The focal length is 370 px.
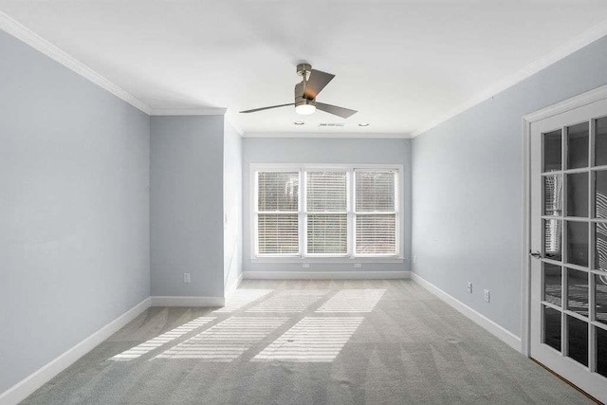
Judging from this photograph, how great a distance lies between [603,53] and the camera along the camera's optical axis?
2471 millimetres

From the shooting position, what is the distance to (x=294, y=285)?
600cm

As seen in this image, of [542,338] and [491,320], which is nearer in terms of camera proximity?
[542,338]

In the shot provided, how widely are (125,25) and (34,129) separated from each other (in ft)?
3.34

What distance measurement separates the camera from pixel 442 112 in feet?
16.1

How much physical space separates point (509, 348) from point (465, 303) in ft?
3.29

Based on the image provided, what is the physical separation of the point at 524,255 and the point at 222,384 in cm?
277

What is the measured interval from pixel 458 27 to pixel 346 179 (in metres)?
4.09

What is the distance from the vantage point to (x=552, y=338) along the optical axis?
9.74 feet

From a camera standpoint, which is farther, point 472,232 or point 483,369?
point 472,232

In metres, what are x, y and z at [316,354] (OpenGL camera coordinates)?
(0.11, -1.36, -3.28)

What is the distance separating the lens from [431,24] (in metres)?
2.46

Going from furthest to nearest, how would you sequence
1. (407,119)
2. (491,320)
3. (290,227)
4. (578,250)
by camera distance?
(290,227)
(407,119)
(491,320)
(578,250)

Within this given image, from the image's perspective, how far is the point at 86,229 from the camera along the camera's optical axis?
3.32m

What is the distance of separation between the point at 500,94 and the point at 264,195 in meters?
3.98

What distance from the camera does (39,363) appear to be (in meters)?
2.69

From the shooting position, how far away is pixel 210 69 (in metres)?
3.31

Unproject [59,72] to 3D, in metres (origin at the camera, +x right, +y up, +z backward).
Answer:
(-1.97, 1.05, -2.95)

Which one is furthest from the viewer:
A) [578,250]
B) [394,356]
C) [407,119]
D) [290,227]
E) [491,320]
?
[290,227]

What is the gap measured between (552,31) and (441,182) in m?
2.78

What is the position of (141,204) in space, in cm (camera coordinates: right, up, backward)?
(-199, -2, -452)

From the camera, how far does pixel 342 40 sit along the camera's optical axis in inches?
107

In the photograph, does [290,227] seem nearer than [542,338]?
No
